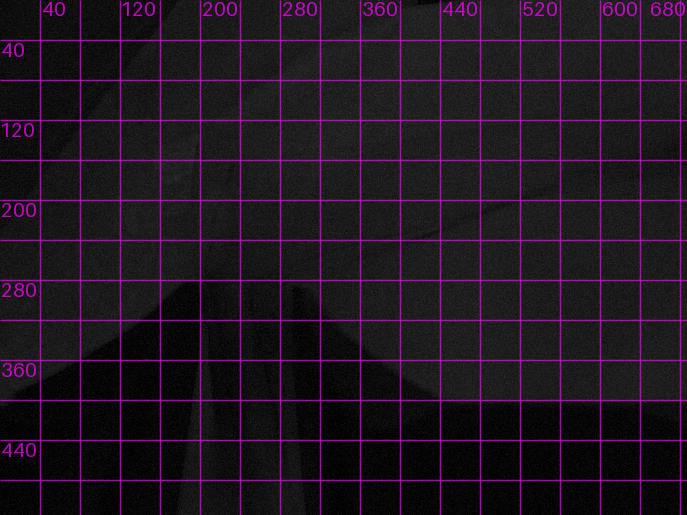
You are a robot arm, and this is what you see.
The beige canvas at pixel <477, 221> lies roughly 82 mm from the fingertips.
